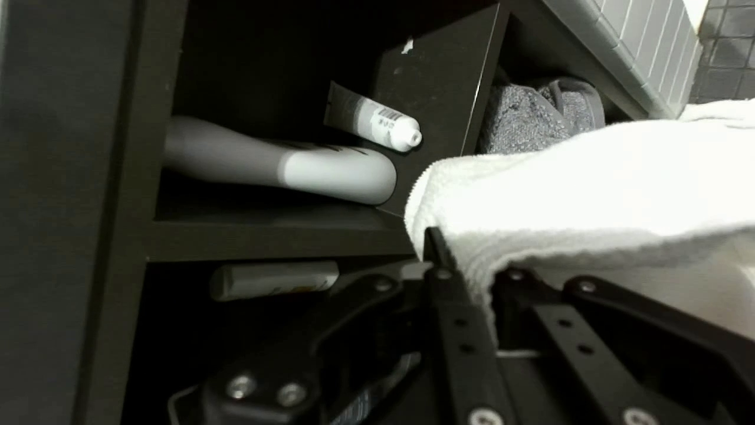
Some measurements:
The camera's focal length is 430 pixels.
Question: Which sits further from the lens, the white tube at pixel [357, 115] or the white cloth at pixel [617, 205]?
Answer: The white tube sits farther back.

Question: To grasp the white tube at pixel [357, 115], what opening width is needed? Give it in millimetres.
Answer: Probably around 34 millimetres.

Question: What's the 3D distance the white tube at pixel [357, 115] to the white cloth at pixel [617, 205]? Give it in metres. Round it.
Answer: They're about 0.30 metres apart.

